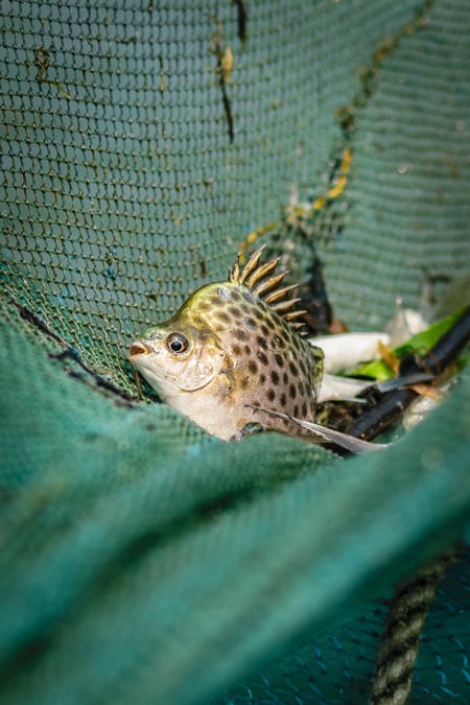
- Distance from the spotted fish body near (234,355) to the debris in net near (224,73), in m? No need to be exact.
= 0.23
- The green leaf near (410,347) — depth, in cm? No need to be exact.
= 65
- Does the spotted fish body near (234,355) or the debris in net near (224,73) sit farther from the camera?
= debris in net
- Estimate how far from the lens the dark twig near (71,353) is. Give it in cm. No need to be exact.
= 46
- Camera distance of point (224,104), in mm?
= 662
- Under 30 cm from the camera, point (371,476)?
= No
